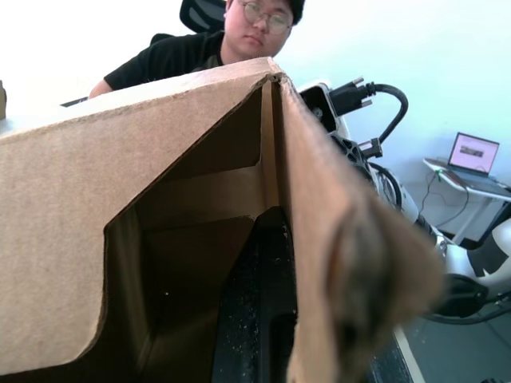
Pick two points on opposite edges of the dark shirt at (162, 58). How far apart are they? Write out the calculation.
Real size ≈ 32.9 cm
Edge pixels: (115, 69), (220, 45)
Size in pixels = √((220 − 115)² + (69 − 45)²) = 108 px
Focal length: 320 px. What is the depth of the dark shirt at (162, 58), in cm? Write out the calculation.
Depth = focal length × real size ÷ size in pixels = 320 × 32.9 ÷ 108 = 97.5 cm
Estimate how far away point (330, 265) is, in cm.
6.2
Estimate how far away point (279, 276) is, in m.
0.07
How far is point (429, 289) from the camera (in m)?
0.06
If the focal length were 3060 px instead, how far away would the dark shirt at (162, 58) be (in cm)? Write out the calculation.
Depth = focal length × real size ÷ size in pixels = 3060 × 32.9 ÷ 108 = 932.2 cm
